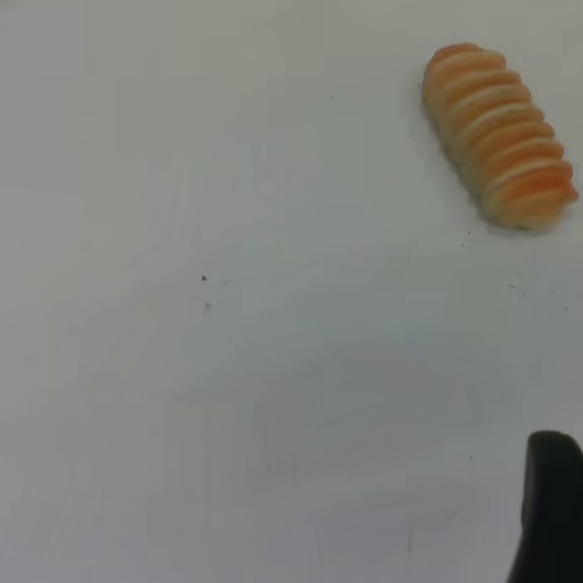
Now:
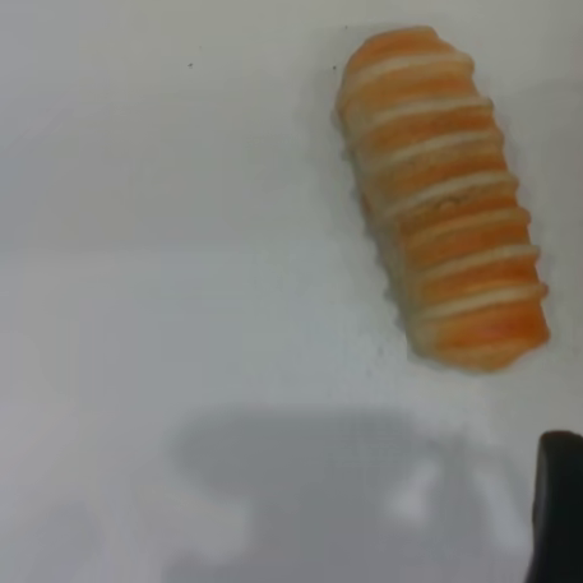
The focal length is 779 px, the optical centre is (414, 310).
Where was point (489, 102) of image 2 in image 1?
[516, 73]
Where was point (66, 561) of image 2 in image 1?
[284, 364]
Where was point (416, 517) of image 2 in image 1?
[506, 322]
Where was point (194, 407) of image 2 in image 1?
[353, 274]
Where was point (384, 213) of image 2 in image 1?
[458, 140]
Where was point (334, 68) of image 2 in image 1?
[418, 84]
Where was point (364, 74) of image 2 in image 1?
[435, 69]
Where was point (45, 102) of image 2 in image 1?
[248, 126]
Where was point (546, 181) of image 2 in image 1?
[565, 124]
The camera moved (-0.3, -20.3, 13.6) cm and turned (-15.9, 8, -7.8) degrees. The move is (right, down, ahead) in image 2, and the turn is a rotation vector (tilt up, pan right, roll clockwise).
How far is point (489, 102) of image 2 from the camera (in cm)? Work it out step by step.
Match in image 1: (516, 73)
Lens distortion: small
Corrected for the turn = (516, 73) rotated by (15.9, -8, 7.8) degrees = (463, -176)
Disparity in y = -176 − 102 = -278 px
Pixels from centre = -176 − 310 = -486 px
Depth = (focal length × move down − pixels from centre × move ahead) ÷ disparity = (779 × (-20.3) − (-486) × 13.6) ÷ (-278) = (-15813.7 − (-6609.6)) ÷ (-278) = -9204.1 ÷ (-278) = 33.1 cm
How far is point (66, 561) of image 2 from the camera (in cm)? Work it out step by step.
Match in image 1: (284, 364)
Lens distortion: small
Corrected for the turn = (284, 364) rotated by (15.9, -8, 7.8) degrees = (173, 116)
Disparity in y = 116 − 561 = -445 px
Pixels from centre = 116 − 310 = -194 px
Depth = (focal length × move down − pixels from centre × move ahead) ÷ disparity = (779 × (-20.3) − (-194) × 13.6) ÷ (-445) = (-15813.7 − (-2638.4)) ÷ (-445) = -13175.3 ÷ (-445) = 29.6 cm
